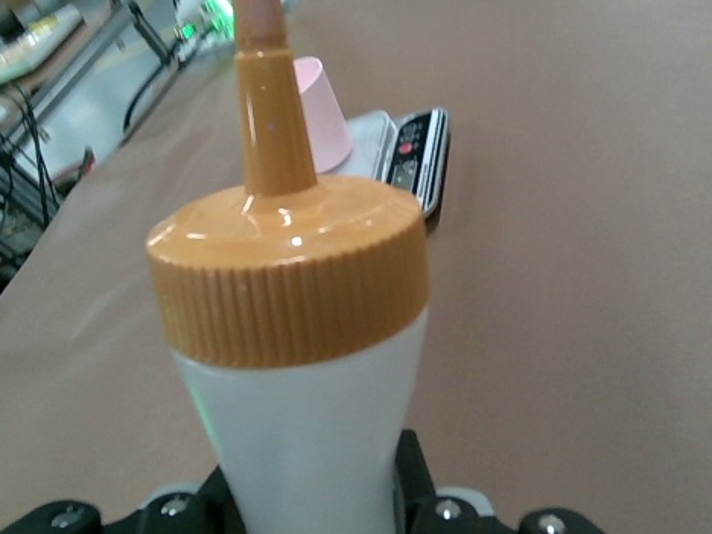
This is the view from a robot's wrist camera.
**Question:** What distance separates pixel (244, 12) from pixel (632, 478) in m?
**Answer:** 0.296 m

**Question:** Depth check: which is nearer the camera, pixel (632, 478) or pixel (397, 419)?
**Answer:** pixel (397, 419)

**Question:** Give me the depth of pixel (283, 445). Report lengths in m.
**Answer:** 0.107 m

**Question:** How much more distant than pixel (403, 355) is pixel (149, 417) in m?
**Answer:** 0.395 m

